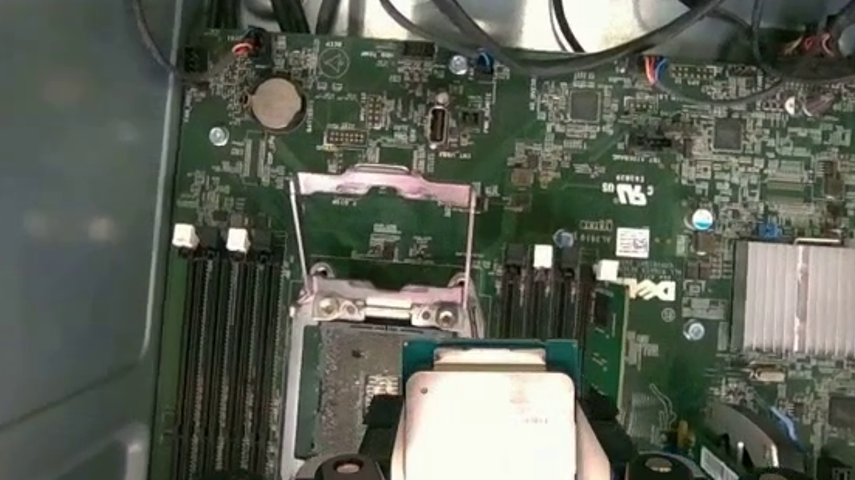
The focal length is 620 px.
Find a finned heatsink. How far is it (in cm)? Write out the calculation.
Position in the image: (798, 291)
Edge pixels: (794, 353), (801, 243)
Size in pixels = sqrt((801 - 794)^2 + (353 - 243)^2) = 110 px
Real size ≈ 4.2 cm
Depth = focal length * real size / size in pixels = 620 * 4.2 / 110 = 23.7 cm
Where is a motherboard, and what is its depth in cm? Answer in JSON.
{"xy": [727, 257], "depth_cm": 24.3}
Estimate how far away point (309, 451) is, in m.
0.24
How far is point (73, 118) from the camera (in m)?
0.18
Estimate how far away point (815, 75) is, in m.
0.24
